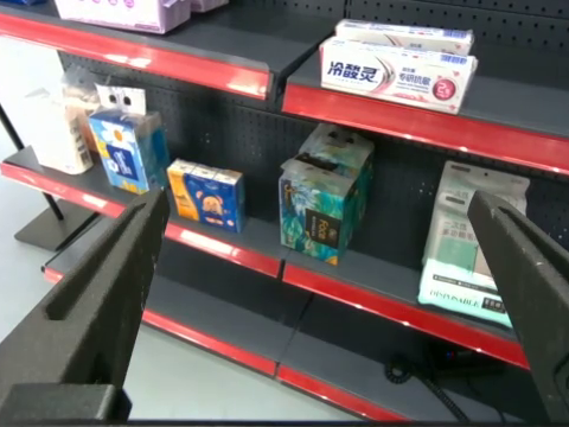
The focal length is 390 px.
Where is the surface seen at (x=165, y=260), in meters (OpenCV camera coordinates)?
(-0.382, 0.151, 1.250)

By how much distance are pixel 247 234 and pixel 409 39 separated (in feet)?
1.642

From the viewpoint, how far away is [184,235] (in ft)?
2.883

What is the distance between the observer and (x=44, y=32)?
68.1 cm

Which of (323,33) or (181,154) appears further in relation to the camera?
(181,154)

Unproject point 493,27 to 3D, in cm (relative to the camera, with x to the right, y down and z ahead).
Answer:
(35.1, -31.2, 65.4)

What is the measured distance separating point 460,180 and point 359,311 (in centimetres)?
49.5

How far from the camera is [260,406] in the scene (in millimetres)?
1018

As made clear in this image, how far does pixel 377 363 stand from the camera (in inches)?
39.67

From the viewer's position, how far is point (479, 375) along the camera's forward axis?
3.227 ft

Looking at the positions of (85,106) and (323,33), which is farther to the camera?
(85,106)

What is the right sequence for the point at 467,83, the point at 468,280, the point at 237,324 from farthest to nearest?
the point at 237,324, the point at 468,280, the point at 467,83

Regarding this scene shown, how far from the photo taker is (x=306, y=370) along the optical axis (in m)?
0.993

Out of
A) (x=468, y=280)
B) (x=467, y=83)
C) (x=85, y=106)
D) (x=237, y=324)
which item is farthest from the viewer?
(x=237, y=324)

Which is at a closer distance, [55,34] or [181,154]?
[55,34]

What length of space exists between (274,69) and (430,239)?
44.0 cm

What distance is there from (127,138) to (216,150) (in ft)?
0.771

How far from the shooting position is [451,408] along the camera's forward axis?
3.037 ft

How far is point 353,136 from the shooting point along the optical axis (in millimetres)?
785

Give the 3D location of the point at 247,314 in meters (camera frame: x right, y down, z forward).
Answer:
(-0.108, 0.287, 1.102)

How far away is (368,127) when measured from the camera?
526 mm

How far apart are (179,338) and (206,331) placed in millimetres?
130

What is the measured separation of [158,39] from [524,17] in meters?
0.587
